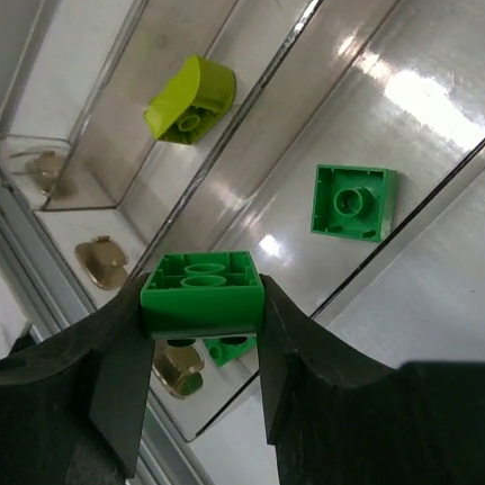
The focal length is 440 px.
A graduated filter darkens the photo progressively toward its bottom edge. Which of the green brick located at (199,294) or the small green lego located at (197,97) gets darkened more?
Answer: The green brick
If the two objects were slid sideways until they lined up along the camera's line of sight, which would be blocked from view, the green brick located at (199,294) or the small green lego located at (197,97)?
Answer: The small green lego
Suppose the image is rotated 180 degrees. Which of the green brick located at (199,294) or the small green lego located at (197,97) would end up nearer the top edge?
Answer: The green brick
